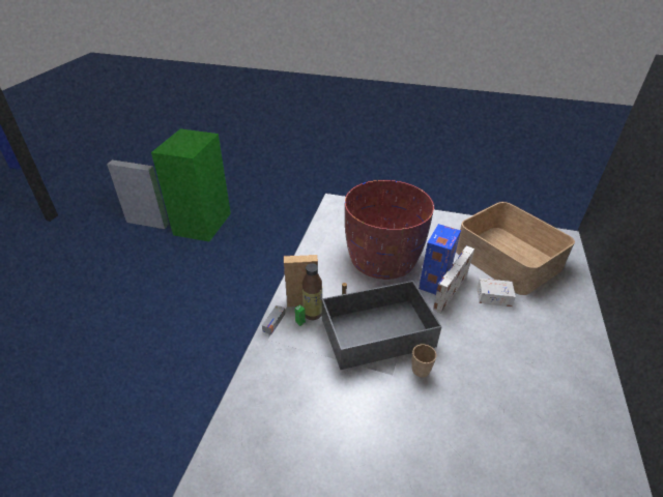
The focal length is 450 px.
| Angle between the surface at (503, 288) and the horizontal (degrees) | 0 |
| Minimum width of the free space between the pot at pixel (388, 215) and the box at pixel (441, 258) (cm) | 1.9 |
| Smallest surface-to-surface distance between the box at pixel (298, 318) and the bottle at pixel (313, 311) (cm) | 1.2 |
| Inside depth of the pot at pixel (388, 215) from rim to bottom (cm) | 19.4 |
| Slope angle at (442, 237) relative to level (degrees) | 0 |
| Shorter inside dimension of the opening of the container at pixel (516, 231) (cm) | 21.1 |
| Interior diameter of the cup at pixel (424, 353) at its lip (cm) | 4.9 |
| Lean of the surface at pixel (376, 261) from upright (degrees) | 8 |
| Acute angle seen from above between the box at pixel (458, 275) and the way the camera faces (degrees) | 34 |
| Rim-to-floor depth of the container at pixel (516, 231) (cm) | 9.7 |
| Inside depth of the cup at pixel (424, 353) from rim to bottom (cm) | 5.6 |
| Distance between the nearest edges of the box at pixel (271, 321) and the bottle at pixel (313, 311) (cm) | 4.7 |
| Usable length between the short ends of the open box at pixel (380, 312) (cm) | 24.1 |
